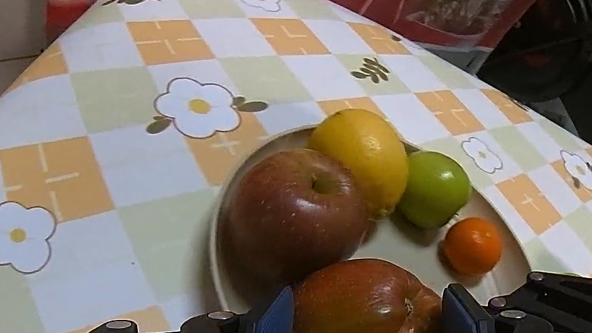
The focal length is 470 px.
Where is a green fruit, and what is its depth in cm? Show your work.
Location: (438, 186)
Opposite edges: (427, 228), (444, 154)
Span in pixels = sqrt((444 - 427)^2 + (228 - 154)^2) = 76 px
Physical span: about 4.5 cm
Distance = focal length * physical span / span in pixels = 470 * 4.5 / 76 = 27.8 cm
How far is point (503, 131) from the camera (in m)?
0.446
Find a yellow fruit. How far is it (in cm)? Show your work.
Location: (359, 138)
Opposite edges: (331, 115), (402, 194)
Span in pixels = sqrt((402 - 331)^2 + (194 - 115)^2) = 106 px
Physical span: about 5.7 cm
Distance = focal length * physical span / span in pixels = 470 * 5.7 / 106 = 25.3 cm
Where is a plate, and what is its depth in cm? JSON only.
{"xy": [414, 251], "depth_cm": 27.9}
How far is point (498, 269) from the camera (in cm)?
29.2
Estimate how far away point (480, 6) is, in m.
1.159
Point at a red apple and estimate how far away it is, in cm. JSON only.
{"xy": [297, 214], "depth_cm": 18.7}
